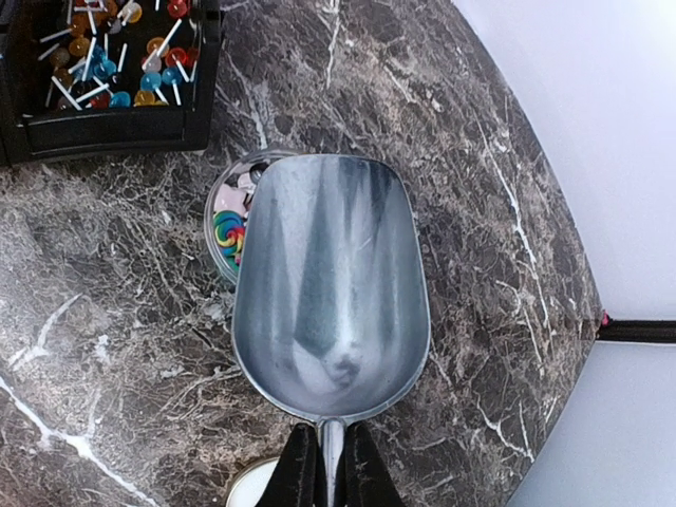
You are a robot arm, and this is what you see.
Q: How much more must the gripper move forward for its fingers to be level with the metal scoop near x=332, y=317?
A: The metal scoop near x=332, y=317 is 1.2 in ahead.
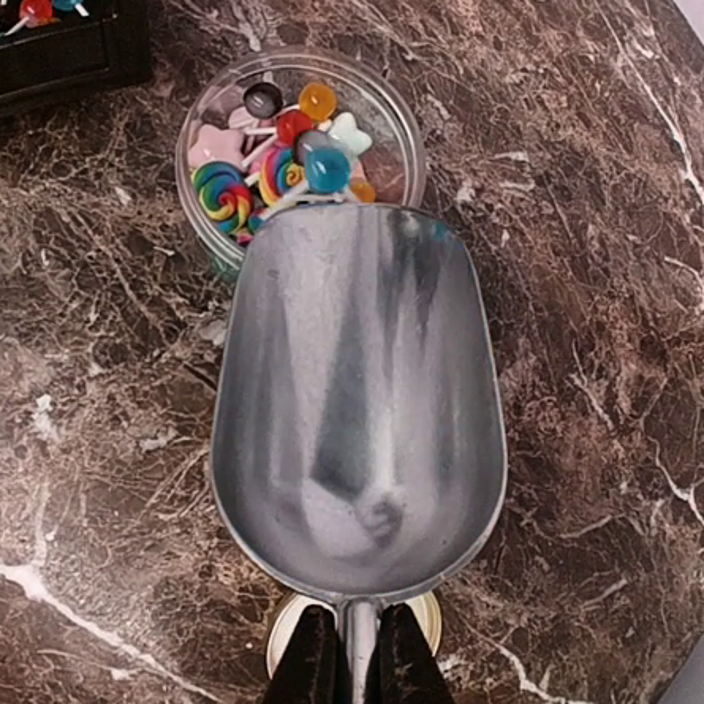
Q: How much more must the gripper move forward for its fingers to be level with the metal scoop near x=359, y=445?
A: The metal scoop near x=359, y=445 is 1.0 in ahead.
